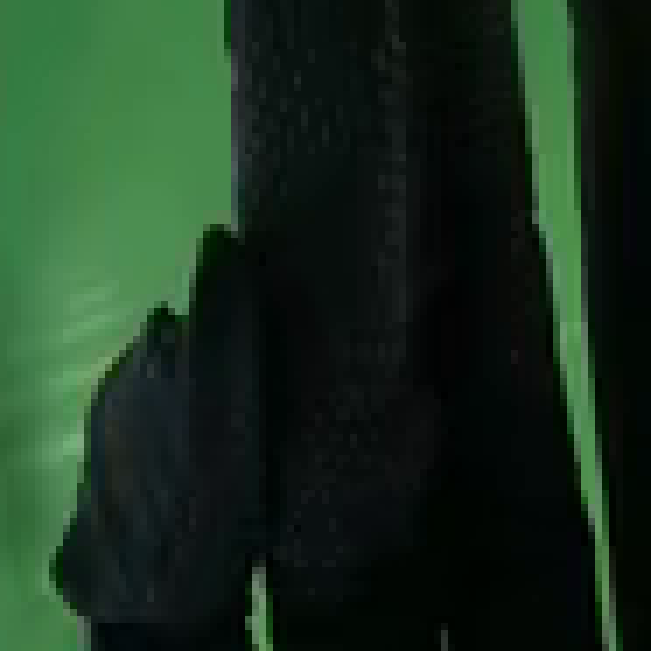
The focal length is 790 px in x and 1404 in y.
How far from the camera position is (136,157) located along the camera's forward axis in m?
1.252

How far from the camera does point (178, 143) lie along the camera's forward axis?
124.5cm

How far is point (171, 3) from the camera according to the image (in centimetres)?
122.3

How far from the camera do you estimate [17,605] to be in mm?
1318

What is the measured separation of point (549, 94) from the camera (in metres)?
1.159

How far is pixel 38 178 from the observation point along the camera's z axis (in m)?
1.262
